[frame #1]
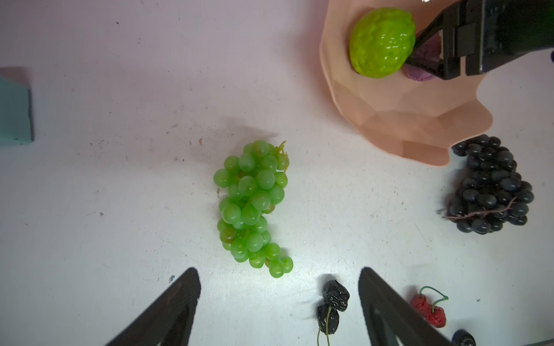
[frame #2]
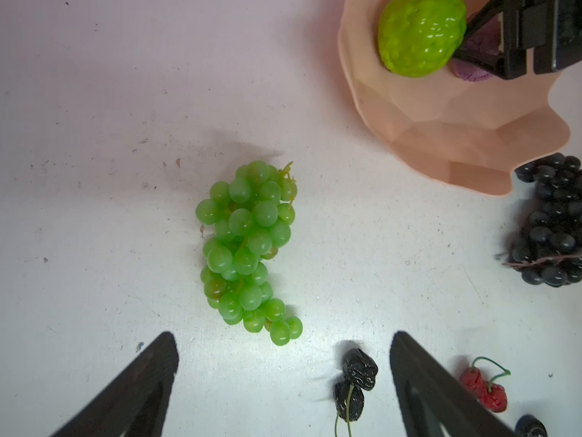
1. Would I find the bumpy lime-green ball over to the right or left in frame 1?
Right
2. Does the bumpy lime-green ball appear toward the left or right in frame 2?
Right
